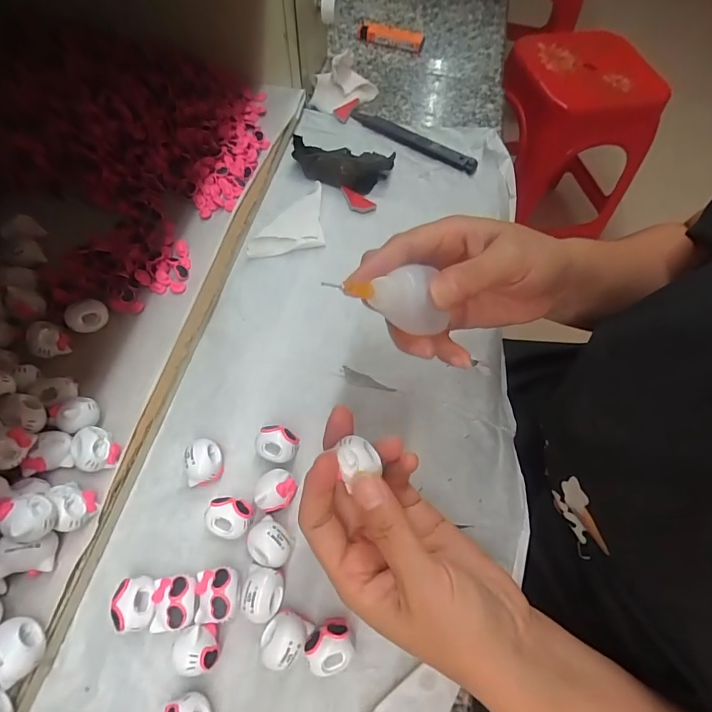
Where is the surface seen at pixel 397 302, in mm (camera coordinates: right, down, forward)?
(18, -23, 184)

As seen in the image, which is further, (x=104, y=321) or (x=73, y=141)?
(x=73, y=141)

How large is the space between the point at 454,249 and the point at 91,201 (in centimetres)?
30.1

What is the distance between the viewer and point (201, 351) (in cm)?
30.4

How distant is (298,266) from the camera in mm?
346

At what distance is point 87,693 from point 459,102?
1.881 feet

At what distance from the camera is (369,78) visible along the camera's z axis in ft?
1.554

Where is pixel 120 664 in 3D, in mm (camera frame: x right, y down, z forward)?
(-119, 156, 217)

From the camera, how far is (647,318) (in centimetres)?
23.5

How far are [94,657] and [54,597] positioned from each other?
3.7 cm

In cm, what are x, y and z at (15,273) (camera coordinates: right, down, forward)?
(-23.5, -5.7, 29.6)

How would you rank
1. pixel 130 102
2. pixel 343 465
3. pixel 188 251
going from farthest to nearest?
pixel 130 102 > pixel 188 251 > pixel 343 465

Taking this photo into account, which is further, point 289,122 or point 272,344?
point 289,122

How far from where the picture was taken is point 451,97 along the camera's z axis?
47.6 centimetres

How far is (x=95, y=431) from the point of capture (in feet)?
0.803

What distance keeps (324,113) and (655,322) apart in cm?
36.2

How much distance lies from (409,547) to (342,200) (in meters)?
0.294

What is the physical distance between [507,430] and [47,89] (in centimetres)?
45.5

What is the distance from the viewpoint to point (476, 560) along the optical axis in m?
0.209

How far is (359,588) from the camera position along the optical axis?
18.7 cm

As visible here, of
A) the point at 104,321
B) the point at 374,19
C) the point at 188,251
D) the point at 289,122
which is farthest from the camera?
the point at 374,19

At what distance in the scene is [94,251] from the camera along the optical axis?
12.22 inches

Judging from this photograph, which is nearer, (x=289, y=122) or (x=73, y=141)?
(x=73, y=141)
